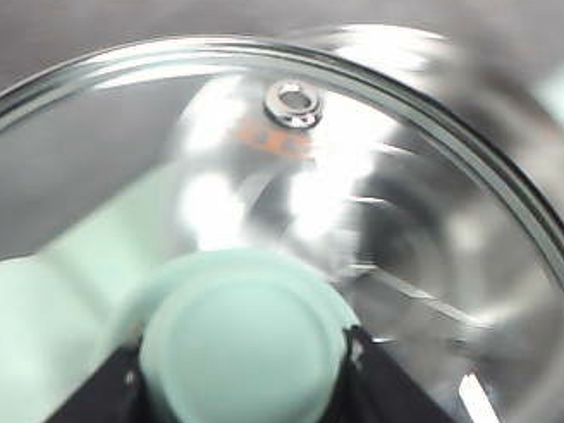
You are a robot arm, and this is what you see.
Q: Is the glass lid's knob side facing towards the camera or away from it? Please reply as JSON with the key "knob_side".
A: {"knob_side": "towards the camera"}
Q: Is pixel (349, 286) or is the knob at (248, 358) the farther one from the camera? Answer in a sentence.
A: Between pixel (349, 286) and the knob at (248, 358), the more distant from the lens is pixel (349, 286).
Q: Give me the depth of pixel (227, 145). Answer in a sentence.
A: The distance between the lens and pixel (227, 145) is 18.2 cm.
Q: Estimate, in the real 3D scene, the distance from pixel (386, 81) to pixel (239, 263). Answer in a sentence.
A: In the real scene, pixel (386, 81) and pixel (239, 263) are separated by 7.8 cm, point to point.
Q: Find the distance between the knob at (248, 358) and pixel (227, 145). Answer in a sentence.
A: The segment joining the knob at (248, 358) and pixel (227, 145) has a length of 8.1 cm.
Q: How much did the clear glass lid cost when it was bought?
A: I can't tell the price of the lid from this photo.
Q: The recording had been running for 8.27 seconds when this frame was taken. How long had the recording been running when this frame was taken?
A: It had been running for 8.27 seconds.
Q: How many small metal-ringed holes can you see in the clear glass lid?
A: Just one
